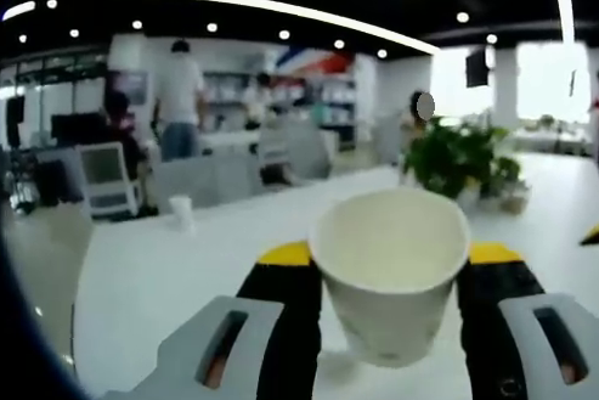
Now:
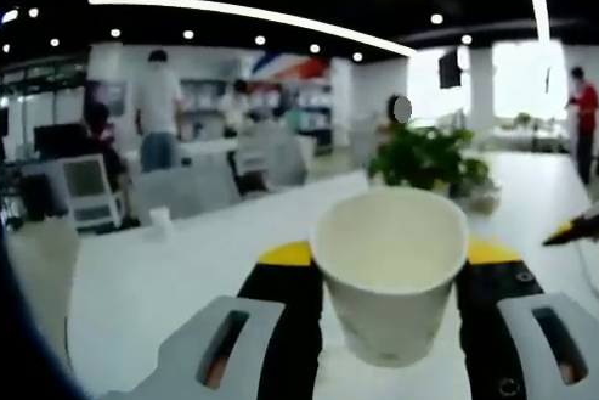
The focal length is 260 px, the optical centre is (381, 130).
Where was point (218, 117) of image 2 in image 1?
[240, 109]
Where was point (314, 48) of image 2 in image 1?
[338, 43]
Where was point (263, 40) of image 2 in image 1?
[287, 35]
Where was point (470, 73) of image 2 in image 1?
[495, 73]
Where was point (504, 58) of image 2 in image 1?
[529, 59]
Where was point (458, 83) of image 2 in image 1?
[485, 82]
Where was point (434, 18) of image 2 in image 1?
[460, 17]
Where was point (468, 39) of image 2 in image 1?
[493, 38]
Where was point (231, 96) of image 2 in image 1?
[254, 89]
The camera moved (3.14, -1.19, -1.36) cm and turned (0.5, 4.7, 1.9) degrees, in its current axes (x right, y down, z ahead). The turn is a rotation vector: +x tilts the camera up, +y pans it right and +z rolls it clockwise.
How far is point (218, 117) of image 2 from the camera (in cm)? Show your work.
Same point in image 1: (240, 109)
Lens distortion: too large to triangulate
Depth: about 411.9 cm
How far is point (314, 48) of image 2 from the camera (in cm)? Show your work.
Same point in image 1: (338, 43)
Lens distortion: too large to triangulate
Depth: about 583.0 cm
